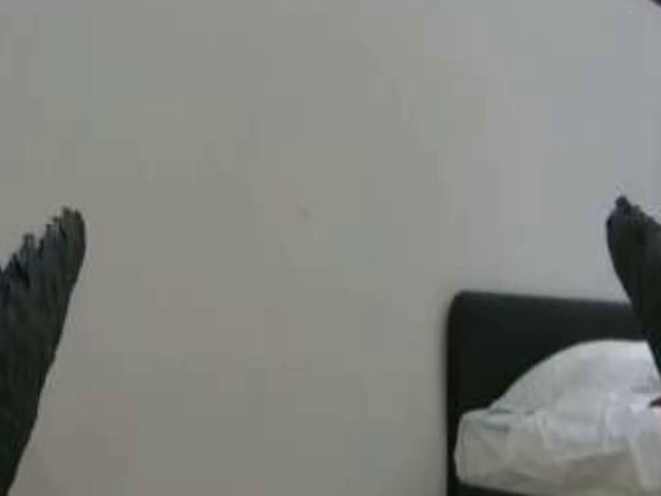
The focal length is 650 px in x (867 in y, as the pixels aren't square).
Of the two, the surface at (480, 79) and the surface at (566, 472), which one is farther back?
surface at (480, 79)
How far would I have to move to get from the surface at (480, 79) to the surface at (232, 422) in a straight line, in cm? Round it.
148
Please tell me the depth of the surface at (232, 422) as seen from the camera. (Unit: cm) Round it.
179
please estimate depth for the surface at (552, 445)
(Unit: cm) Round it.
208
